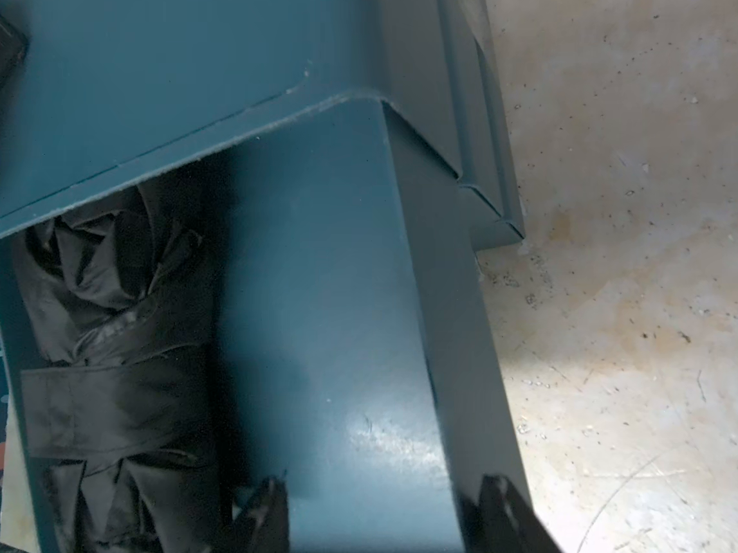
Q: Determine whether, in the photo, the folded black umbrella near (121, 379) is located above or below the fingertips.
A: above
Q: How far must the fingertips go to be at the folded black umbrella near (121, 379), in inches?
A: 3.9
